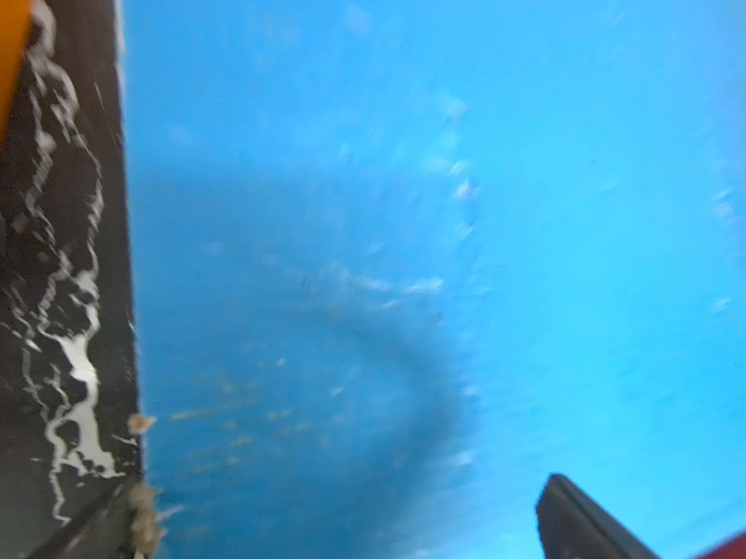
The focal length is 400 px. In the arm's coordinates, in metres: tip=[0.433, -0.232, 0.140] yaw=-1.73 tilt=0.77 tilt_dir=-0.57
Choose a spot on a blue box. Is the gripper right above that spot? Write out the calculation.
Blue box: at (467, 196)
Going straight down, the gripper lands at: (337, 490)
Error right in the picture: about 0.042 m
Error up in the picture: about 0.078 m
Picture right, in the arm's axes = (cos(yaw), sin(yaw)) = (cos(-1.73), sin(-1.73)) = (-0.159, -0.987)
Picture up, in the arm's axes = (-sin(yaw), cos(yaw)) = (0.987, -0.159)
Move = error right * picture right + error up * picture up = 0.042 * (-0.159, -0.987) + 0.078 * (0.987, -0.159) = (0.070, -0.054) m
Goal = tip + move = (0.433, -0.232) + (0.070, -0.054) = (0.503, -0.286) m
Distance to move = sqrt(0.070^2 + (-0.054)^2) = 0.088 m
Lined up (within 0.02 m)? 0.088 >= 0.02, so no
